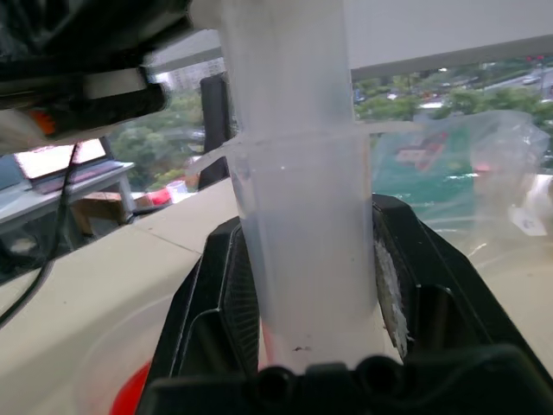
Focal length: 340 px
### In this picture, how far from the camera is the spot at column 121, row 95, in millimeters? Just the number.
105

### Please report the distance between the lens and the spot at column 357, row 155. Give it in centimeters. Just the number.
7.4

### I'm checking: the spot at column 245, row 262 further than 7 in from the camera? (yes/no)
no

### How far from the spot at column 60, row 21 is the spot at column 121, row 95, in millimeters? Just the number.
26

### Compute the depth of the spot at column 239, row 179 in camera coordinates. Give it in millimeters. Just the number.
78

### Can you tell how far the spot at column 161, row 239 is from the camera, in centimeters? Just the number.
54.2

